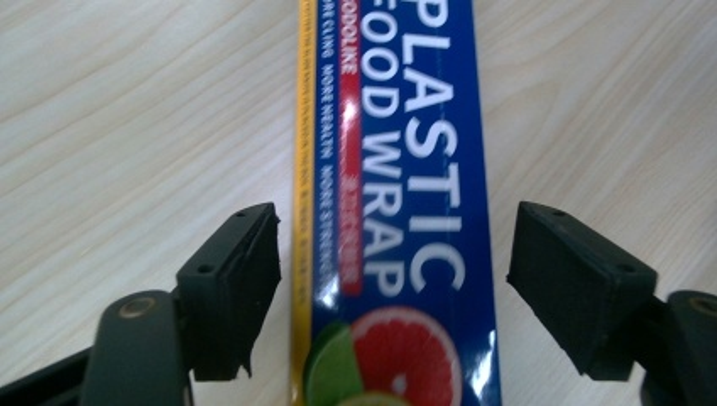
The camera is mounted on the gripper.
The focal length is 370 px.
- point x=60, y=158 depth from viewpoint: 136 mm
- point x=146, y=76 depth from viewpoint: 145 mm
- point x=344, y=325 depth from viewpoint: 115 mm
